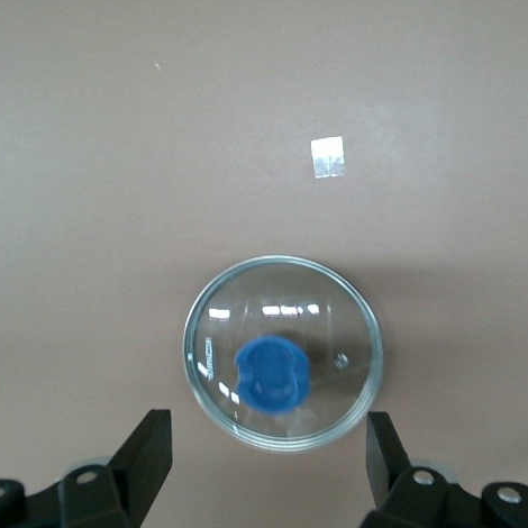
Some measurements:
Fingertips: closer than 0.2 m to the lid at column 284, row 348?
yes

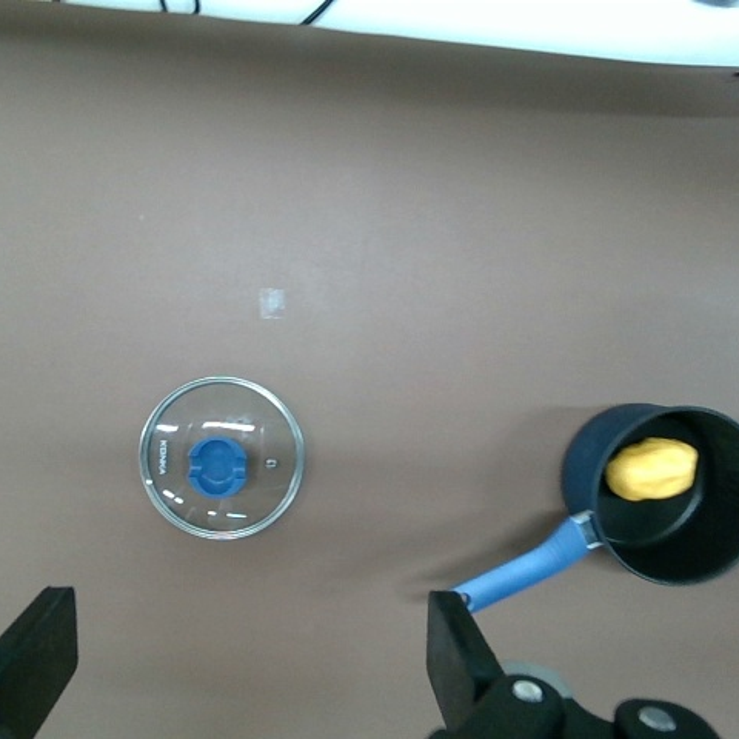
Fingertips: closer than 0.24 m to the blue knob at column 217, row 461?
no

